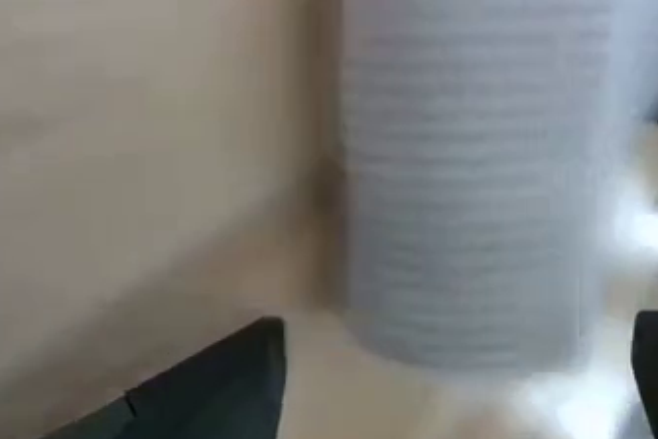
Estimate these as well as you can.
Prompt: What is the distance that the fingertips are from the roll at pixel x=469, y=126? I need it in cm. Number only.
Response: 3.7

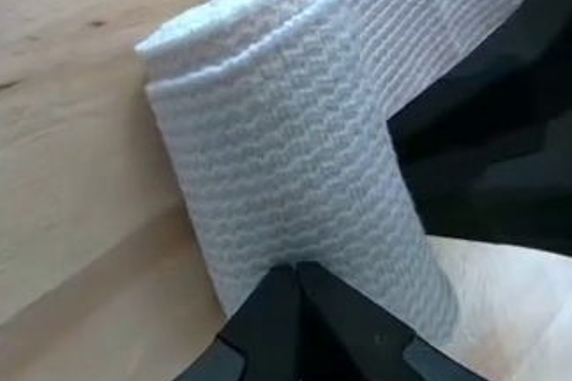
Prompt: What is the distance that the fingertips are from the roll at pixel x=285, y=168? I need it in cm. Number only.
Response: 2.4

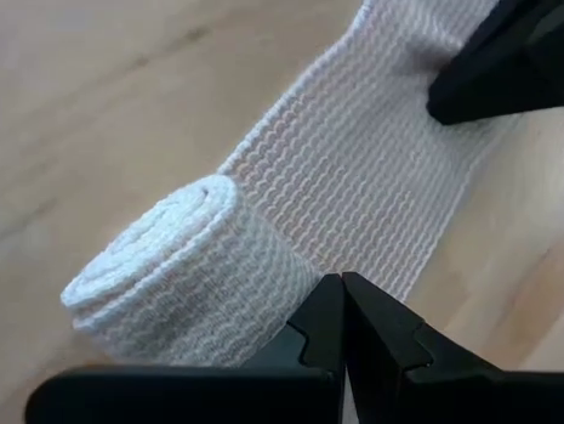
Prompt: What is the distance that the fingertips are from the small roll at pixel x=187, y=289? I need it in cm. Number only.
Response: 4.2

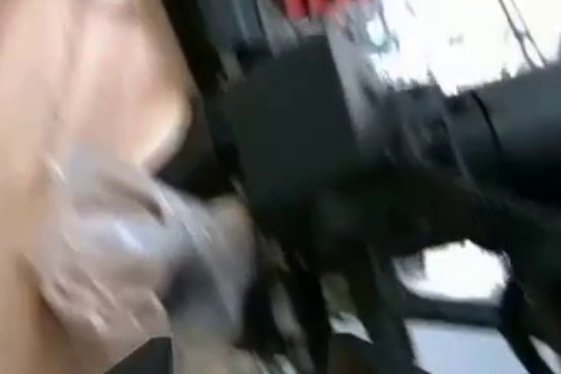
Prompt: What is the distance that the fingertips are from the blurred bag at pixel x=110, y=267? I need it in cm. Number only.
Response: 10.1

